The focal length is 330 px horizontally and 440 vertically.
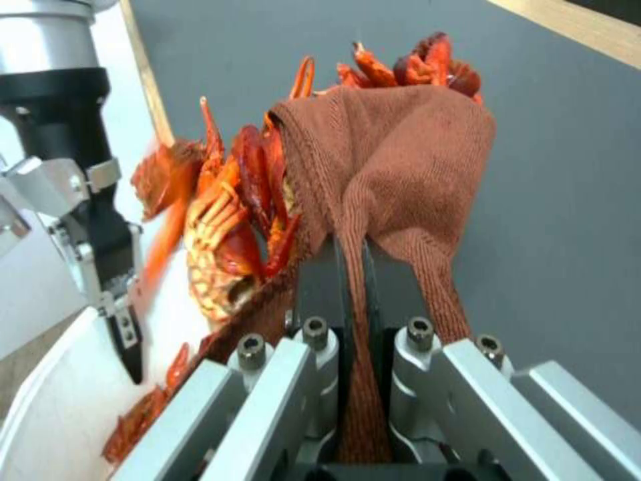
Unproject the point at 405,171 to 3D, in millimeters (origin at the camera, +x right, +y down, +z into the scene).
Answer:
(40, -25, 153)

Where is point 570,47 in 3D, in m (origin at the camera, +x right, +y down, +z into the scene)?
(0.277, -0.161, 0.358)

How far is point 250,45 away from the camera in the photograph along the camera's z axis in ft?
1.174

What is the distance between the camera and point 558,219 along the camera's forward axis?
22.0 centimetres

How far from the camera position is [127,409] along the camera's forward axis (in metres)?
0.265

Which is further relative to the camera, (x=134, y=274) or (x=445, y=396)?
(x=134, y=274)

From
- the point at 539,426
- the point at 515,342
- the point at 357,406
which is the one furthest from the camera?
the point at 515,342

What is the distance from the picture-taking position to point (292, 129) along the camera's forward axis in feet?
0.526

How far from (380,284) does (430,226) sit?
6.2 cm

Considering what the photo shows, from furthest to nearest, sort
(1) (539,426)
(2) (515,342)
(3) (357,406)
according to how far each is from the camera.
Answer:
(2) (515,342), (3) (357,406), (1) (539,426)

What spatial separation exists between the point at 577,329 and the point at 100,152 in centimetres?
30.9

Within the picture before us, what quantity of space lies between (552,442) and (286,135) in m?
0.136

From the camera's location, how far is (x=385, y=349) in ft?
0.312

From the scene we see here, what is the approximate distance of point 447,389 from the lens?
0.077m

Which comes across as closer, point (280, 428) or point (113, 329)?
point (280, 428)

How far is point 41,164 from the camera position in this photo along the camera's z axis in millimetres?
199

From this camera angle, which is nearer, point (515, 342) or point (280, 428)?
point (280, 428)

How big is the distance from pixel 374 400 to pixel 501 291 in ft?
0.418

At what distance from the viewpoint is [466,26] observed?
38.7 centimetres

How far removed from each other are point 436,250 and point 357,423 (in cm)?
7.7

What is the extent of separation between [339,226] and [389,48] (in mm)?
275

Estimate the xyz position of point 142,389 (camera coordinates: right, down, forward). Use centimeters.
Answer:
(-15.2, 9.5, 27.6)

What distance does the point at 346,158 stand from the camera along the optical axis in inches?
6.37
